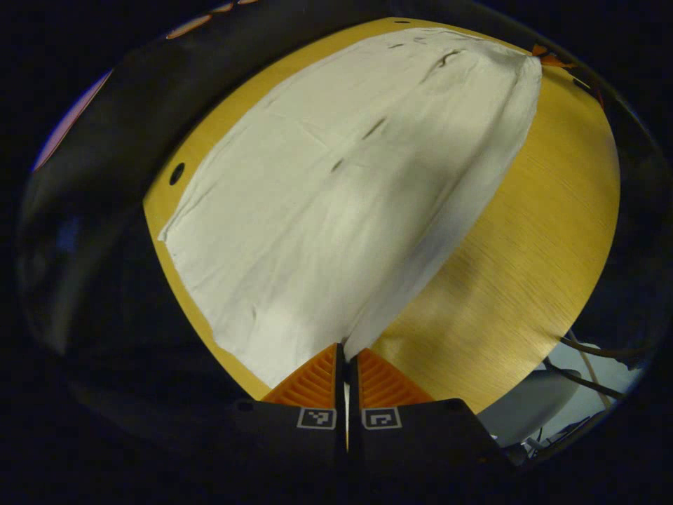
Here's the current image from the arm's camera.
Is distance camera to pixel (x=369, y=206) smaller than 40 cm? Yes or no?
yes
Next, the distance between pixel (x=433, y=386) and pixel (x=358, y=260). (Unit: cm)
15.7 cm
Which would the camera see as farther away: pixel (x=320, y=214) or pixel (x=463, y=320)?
pixel (x=320, y=214)
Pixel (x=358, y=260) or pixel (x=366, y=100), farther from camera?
pixel (x=366, y=100)
